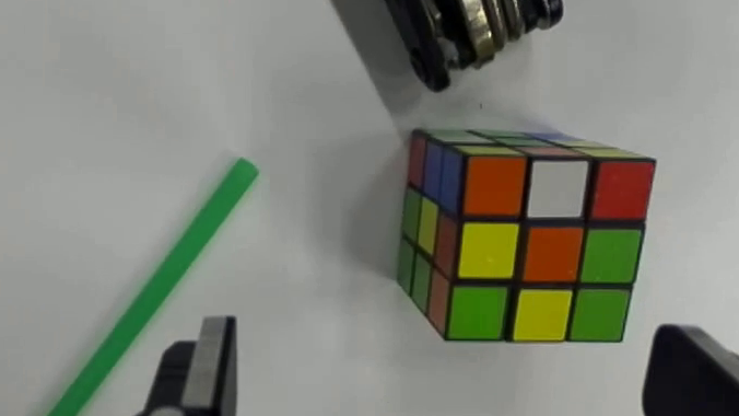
What is the distance between the camera and point (527, 313)?
a: 0.955 m b: 0.213 m c: 0.451 m
b

Point (32, 174) vs point (729, 53): is the first one farther from the camera?
a: Yes b: No
b

Guess how far point (597, 240) is from the lens.
a: 0.450 m b: 0.963 m c: 0.098 m d: 0.210 m
d

